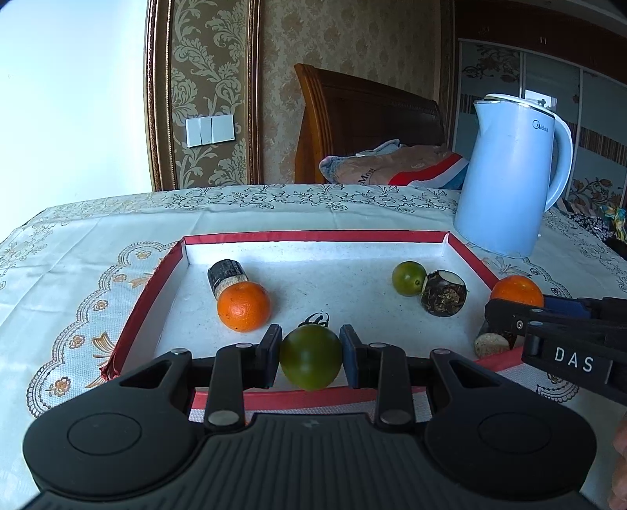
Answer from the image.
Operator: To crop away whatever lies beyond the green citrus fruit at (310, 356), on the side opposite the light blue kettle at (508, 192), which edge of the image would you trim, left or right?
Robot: left
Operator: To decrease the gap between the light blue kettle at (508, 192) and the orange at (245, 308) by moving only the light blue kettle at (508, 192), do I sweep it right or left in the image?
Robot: left
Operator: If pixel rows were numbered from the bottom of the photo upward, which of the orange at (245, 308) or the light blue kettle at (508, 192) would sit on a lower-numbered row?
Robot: the orange
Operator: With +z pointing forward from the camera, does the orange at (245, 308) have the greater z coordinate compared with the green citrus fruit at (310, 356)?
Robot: yes
